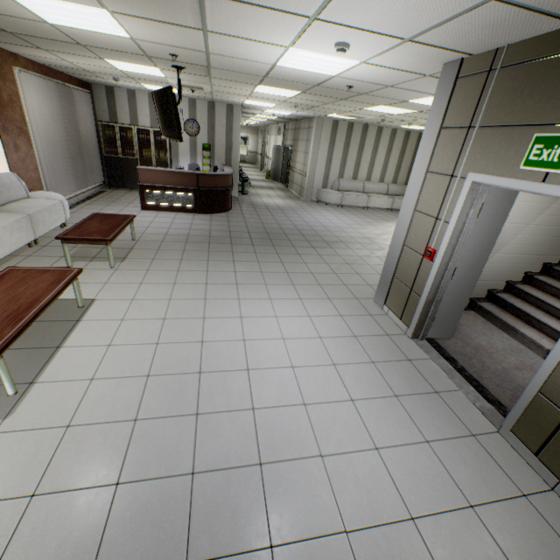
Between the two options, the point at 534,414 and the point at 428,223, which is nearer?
the point at 534,414

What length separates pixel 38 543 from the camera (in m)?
1.63

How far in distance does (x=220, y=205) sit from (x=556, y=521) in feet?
29.0

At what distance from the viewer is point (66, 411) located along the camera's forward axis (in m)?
2.38

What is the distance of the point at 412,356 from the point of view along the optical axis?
11.6ft

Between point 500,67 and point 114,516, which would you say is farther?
point 500,67

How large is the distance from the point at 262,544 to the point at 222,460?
591 millimetres

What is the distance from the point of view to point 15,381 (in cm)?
259

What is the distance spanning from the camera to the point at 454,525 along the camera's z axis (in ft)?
6.37

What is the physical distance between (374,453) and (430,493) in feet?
1.44

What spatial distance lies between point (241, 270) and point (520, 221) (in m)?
4.61

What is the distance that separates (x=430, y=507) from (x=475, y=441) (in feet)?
2.90

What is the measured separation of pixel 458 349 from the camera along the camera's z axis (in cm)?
379

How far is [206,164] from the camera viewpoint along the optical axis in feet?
36.3

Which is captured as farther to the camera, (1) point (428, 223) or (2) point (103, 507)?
(1) point (428, 223)

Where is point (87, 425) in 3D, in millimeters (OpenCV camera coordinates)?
(-1576, 1190, 2287)

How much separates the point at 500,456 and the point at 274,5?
4.39m

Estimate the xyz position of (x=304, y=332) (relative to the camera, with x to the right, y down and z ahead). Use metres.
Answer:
(0.32, 0.71, 3.74)

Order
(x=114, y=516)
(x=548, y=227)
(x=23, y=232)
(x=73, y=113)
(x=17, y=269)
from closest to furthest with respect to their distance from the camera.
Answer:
(x=114, y=516) < (x=17, y=269) < (x=548, y=227) < (x=23, y=232) < (x=73, y=113)

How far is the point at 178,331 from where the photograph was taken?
349 centimetres

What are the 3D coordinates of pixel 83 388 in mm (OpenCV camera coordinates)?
(-1820, 1009, 2594)

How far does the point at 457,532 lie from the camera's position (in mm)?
1907

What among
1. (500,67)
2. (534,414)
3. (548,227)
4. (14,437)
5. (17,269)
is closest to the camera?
(14,437)
